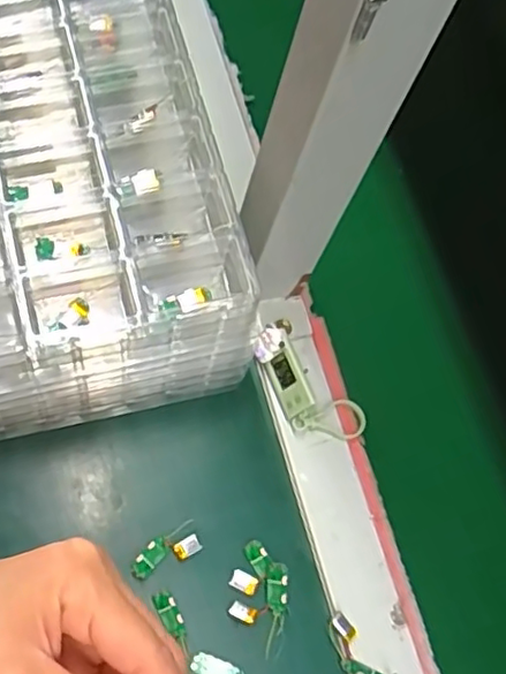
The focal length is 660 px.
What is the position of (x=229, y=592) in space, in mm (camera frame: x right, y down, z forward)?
(-13, 145, 356)

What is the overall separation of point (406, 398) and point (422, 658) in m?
0.220

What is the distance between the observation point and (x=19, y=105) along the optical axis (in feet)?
1.247

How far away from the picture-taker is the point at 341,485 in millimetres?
406

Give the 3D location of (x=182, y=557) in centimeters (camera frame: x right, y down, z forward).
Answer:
(-4.0, 12.7, 36.0)

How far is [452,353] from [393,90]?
0.878ft

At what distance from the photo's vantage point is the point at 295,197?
1.186 feet

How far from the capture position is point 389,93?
0.315m

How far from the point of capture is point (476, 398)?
54.1 centimetres

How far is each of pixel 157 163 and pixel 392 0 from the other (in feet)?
0.535

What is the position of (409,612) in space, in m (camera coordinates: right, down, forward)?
(0.088, 0.161, 0.381)

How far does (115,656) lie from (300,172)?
241 mm

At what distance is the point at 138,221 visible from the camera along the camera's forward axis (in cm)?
37.9

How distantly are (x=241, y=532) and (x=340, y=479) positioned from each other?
72mm

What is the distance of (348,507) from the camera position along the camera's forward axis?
15.73 inches

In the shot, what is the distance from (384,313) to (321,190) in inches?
7.29

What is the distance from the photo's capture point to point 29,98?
1.239 feet

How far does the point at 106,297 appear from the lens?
0.343 m
